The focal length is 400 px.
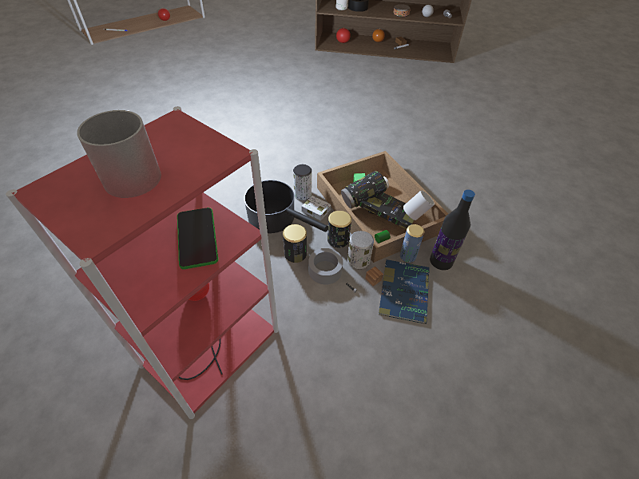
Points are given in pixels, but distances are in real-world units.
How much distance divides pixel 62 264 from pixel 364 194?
3.046 ft

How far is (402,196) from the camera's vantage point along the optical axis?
151.4 centimetres

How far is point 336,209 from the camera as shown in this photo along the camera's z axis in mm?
1437

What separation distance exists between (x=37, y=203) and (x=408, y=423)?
90.2 cm

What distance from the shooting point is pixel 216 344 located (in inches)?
43.33

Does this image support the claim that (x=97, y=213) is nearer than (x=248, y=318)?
Yes

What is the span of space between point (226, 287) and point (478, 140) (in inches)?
52.40

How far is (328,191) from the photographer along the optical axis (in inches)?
56.98

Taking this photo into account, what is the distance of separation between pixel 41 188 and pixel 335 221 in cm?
81.9

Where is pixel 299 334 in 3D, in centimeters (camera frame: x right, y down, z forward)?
(-5.5, 26.8, 114.1)

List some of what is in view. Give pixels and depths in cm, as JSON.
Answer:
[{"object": "block", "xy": [374, 276], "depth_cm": 123.1}, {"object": "bottle", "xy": [452, 234], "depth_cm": 117.2}, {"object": "can", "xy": [339, 229], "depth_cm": 127.4}]

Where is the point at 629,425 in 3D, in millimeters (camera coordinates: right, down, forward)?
(766, 462, 999)

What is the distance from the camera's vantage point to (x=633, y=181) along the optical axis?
1.605m

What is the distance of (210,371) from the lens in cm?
105.1

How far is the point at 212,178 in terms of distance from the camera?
62.8 centimetres

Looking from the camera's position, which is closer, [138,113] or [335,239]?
[335,239]

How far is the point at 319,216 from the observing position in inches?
55.63

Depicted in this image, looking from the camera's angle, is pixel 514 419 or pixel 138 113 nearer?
pixel 514 419
